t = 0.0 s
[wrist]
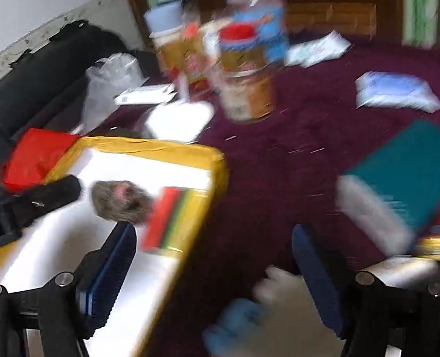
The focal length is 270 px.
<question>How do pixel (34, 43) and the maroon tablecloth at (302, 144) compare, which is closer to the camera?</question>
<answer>the maroon tablecloth at (302, 144)</answer>
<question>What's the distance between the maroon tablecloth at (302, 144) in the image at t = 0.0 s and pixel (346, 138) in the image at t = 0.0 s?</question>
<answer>61 millimetres</answer>
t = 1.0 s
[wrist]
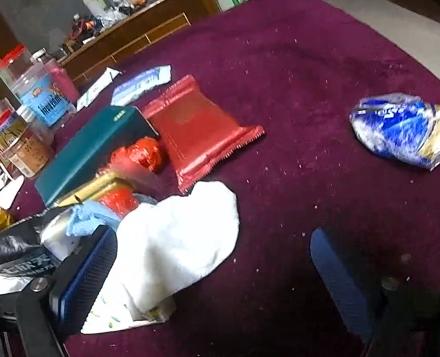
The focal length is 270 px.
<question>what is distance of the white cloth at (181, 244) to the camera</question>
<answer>156 millimetres</answer>
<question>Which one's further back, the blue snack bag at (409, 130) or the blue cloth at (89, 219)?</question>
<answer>the blue cloth</answer>
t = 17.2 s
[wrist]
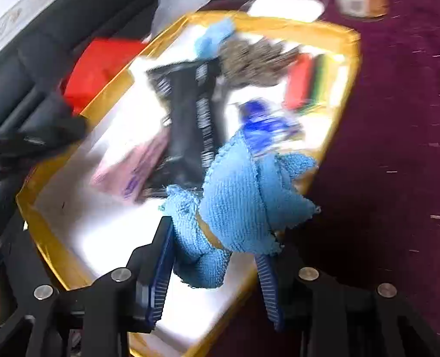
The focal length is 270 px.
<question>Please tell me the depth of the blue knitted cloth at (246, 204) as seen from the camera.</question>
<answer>87 millimetres</answer>
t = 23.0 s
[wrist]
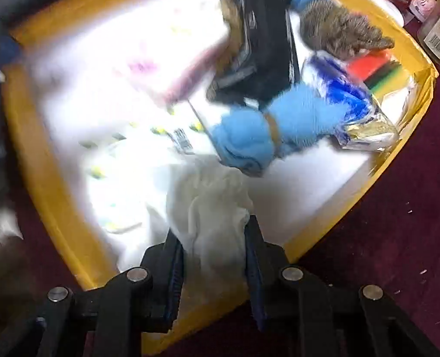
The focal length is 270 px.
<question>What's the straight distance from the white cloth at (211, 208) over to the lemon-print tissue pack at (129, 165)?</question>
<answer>52 millimetres</answer>
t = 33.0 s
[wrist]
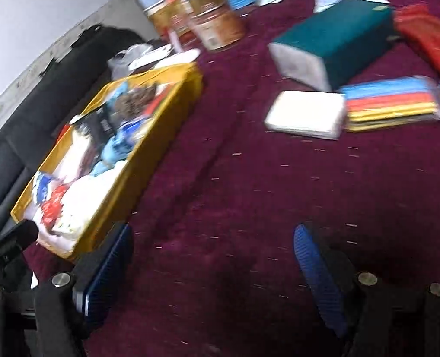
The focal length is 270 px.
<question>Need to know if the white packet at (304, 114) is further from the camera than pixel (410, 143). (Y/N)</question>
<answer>Y</answer>
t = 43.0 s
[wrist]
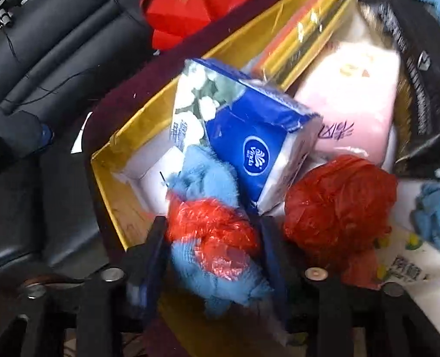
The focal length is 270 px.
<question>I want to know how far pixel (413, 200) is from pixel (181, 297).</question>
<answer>119 millimetres</answer>
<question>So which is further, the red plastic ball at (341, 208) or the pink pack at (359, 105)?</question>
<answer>the pink pack</answer>
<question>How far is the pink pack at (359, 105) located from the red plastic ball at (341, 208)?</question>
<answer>59 millimetres</answer>
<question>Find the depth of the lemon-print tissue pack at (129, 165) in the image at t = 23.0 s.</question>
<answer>131 millimetres</answer>
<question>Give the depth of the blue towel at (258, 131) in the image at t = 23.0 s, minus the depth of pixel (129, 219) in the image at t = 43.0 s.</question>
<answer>23 millimetres</answer>
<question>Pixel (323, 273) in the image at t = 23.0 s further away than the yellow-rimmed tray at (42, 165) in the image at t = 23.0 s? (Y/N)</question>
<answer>Y</answer>
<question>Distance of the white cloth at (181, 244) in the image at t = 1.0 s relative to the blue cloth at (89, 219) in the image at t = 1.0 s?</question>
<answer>66 millimetres</answer>
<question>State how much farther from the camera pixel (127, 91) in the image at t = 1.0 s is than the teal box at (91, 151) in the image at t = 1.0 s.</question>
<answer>186 millimetres</answer>
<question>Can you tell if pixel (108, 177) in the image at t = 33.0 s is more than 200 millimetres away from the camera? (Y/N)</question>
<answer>Y</answer>
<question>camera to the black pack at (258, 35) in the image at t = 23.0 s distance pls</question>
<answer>165 millimetres</answer>
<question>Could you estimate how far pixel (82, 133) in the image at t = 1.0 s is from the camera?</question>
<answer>291 millimetres</answer>
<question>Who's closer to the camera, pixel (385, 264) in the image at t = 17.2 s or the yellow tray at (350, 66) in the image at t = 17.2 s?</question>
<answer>pixel (385, 264) in the image at t = 17.2 s</answer>
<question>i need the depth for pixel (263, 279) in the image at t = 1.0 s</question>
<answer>149 millimetres</answer>
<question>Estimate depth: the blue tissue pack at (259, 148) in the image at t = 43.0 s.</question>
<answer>112 millimetres</answer>
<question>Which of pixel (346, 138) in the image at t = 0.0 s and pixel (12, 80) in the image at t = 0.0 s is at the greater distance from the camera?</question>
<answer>pixel (12, 80) in the image at t = 0.0 s</answer>
